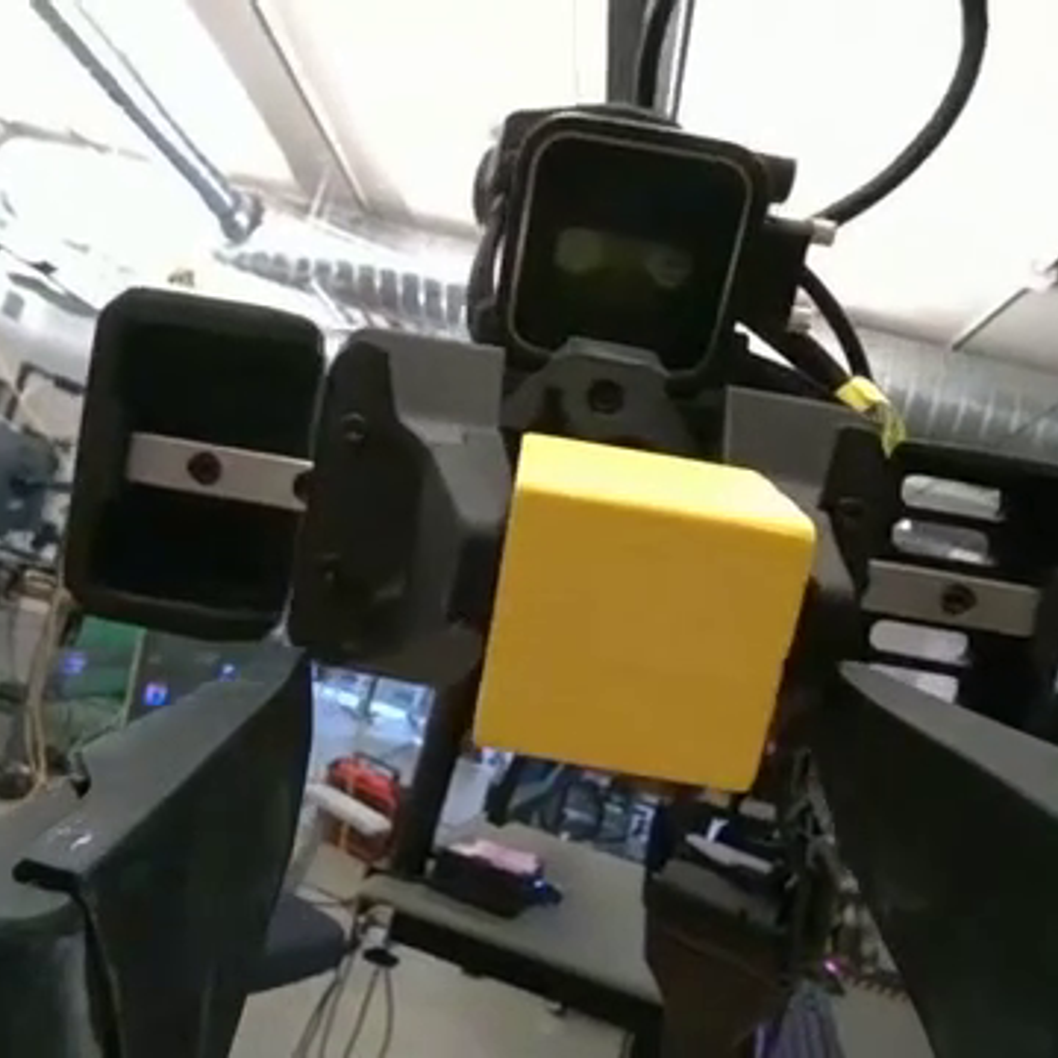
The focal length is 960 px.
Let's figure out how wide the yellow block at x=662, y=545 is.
About 1.2 in.
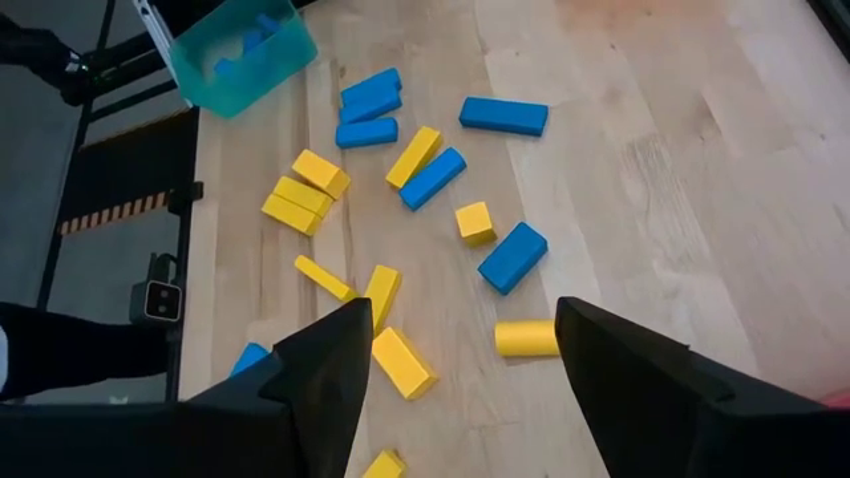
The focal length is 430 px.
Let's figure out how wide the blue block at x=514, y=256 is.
About 1.4 in.
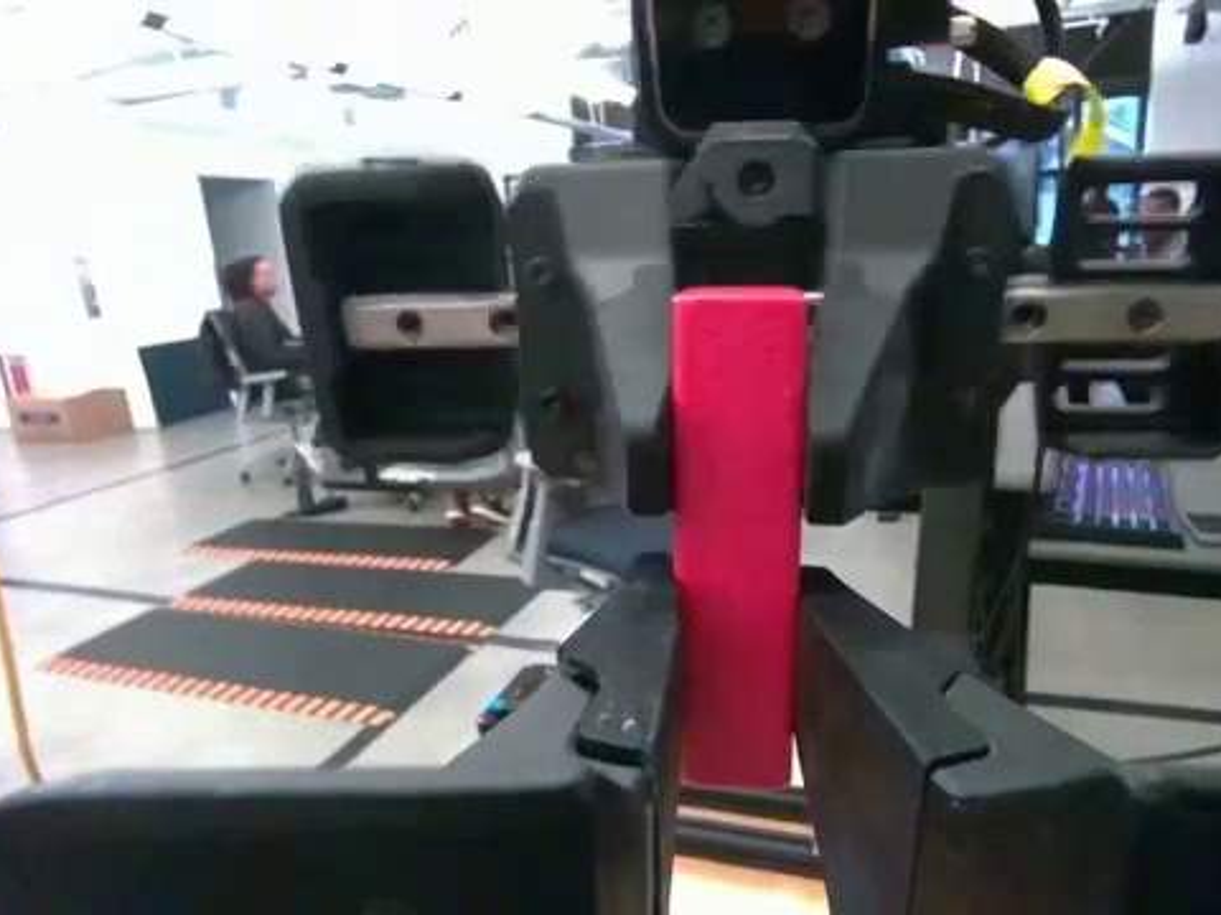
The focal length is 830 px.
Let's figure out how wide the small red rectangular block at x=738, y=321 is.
About 0.6 in.
